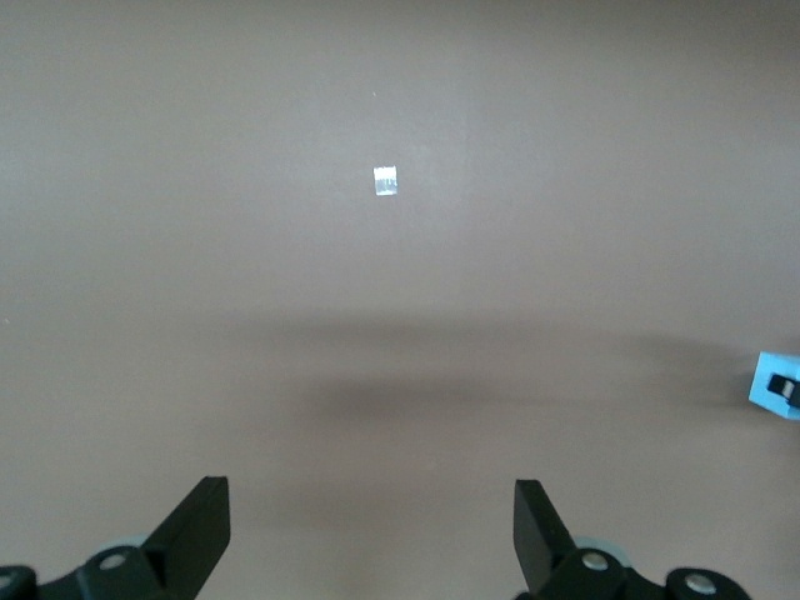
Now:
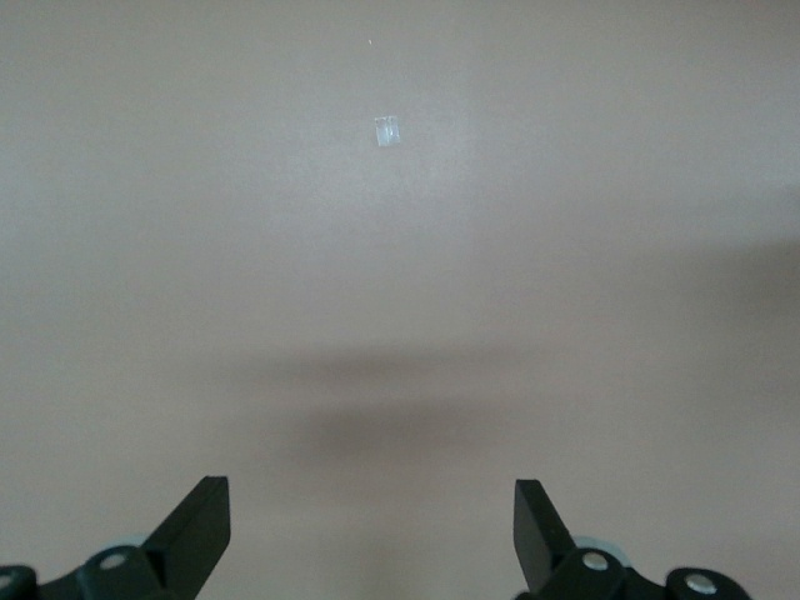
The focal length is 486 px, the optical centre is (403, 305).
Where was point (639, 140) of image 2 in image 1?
[630, 201]
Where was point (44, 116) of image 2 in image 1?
[61, 149]
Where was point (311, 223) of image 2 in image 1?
[309, 262]
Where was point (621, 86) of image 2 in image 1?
[616, 149]
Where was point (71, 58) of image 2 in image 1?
[89, 95]
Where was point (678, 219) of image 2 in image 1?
[662, 278]
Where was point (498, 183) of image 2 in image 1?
[490, 234]
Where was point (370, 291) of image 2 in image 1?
[361, 330]
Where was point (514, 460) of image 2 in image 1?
[490, 495]
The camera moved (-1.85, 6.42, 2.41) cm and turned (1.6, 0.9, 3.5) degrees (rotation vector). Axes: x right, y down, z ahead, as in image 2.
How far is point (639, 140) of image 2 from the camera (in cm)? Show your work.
Match in image 1: (630, 201)
Lens distortion: small
Without the rotation = (630, 201) rotated by (-1.6, -0.9, -3.5) degrees = (613, 203)
Disparity in y = 203 - 140 = 63 px
Pixels from centre = 203 - 305 = -102 px
Depth = (focal length * move down - pixels from centre * move ahead) / disparity = (486 * 6.42 - (-102) * 2.41) / 63 = (3120.12 - (-245.82)) / 63 = 3365.94 / 63 = 53.4 cm
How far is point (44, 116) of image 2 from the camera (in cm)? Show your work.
Match in image 1: (61, 149)
Lens distortion: small
Without the rotation = (61, 149) rotated by (-1.6, -0.9, -3.5) degrees = (44, 184)
Disparity in y = 184 - 116 = 68 px
Pixels from centre = 184 - 305 = -121 px
Depth = (focal length * move down - pixels from centre * move ahead) / disparity = (486 * 6.42 - (-121) * 2.41) / 68 = (3120.12 - (-291.61)) / 68 = 3411.73 / 68 = 50.2 cm
